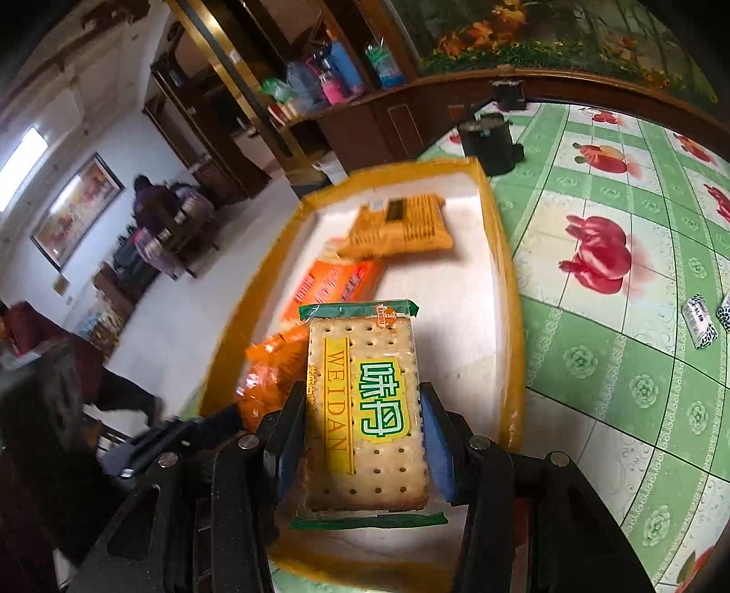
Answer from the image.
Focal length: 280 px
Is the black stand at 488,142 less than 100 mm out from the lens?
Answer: no
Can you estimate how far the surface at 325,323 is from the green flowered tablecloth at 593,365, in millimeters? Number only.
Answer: 152
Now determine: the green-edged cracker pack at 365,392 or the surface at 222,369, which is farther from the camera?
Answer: surface at 222,369
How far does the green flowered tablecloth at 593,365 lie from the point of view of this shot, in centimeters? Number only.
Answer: 11.7
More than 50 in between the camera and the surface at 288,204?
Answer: yes
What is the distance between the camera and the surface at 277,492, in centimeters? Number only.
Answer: 6.4
